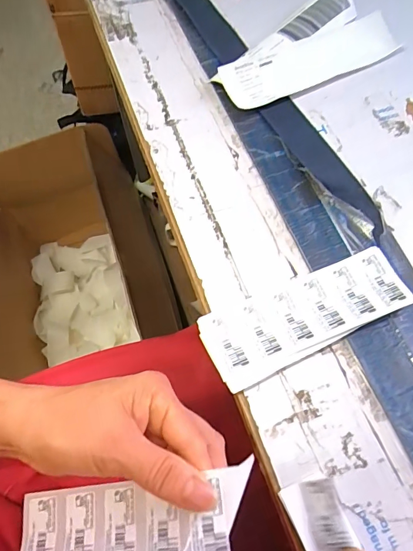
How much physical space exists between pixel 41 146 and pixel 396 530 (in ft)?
2.991

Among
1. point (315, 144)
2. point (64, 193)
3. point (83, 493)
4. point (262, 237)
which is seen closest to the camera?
point (83, 493)

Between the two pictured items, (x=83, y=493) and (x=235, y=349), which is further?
(x=235, y=349)

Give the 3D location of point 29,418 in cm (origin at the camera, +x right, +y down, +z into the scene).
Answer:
(-9.9, 8.0, 22.5)

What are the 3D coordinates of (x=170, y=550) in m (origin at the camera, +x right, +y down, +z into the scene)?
(-0.019, 0.142, 0.209)

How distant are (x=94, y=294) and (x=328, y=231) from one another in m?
0.874

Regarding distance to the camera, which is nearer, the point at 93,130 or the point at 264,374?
the point at 264,374

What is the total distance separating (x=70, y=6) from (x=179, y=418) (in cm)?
83.6

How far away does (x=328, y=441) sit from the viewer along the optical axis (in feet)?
0.927

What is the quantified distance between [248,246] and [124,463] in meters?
0.203

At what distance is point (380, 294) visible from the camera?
1.025 feet

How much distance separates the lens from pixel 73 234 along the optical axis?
3.931 feet

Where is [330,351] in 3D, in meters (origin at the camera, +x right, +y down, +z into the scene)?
(0.093, 0.057, 0.310)

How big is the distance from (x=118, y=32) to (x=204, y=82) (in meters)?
0.140

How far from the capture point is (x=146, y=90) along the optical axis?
0.441m

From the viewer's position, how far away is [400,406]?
0.951 feet

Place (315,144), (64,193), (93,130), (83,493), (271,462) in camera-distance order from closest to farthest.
(83,493) → (271,462) → (315,144) → (93,130) → (64,193)

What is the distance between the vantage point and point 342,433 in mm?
285

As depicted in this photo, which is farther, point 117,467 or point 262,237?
point 262,237

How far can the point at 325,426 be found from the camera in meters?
0.287

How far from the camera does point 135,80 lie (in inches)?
17.64

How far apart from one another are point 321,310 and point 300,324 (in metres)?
0.020

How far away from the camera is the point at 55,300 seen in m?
1.071
